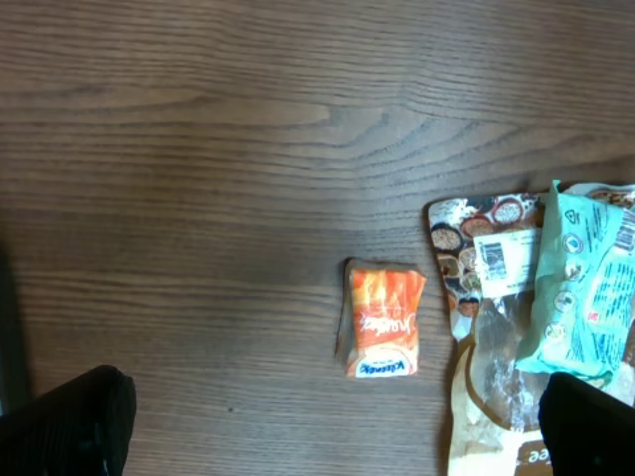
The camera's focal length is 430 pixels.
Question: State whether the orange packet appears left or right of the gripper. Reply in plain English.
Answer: Looks like right.

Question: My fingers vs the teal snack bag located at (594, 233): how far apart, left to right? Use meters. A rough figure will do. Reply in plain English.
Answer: It comes to 0.16 m right.

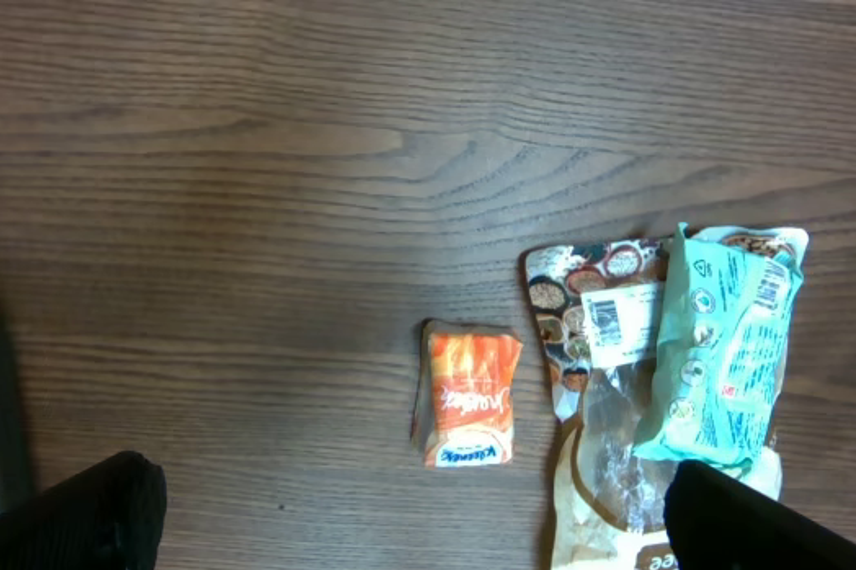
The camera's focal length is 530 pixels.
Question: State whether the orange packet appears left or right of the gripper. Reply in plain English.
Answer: Looks like right.

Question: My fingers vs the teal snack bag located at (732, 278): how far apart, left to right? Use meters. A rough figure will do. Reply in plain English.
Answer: It comes to 0.16 m right.

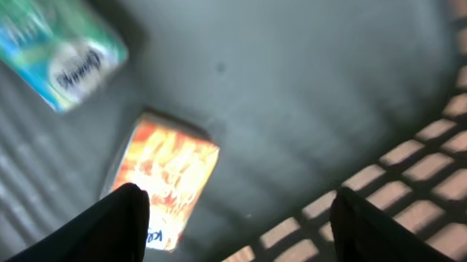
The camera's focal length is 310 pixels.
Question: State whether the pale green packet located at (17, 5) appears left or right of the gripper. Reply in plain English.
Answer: Looks like left.

